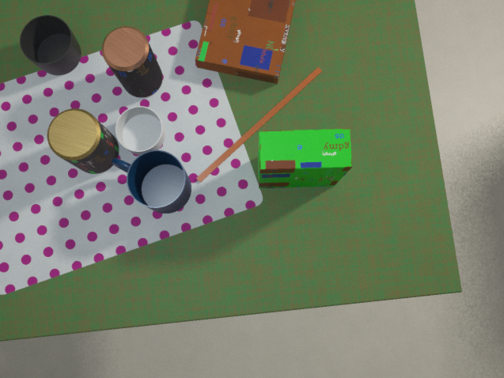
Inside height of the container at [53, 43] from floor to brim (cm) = 5.4
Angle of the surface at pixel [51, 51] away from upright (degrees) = 90
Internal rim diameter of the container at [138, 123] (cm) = 6.9
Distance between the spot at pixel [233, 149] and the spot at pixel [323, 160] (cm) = 19.9
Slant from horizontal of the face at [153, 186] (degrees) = 0
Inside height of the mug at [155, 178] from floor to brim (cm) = 8.5
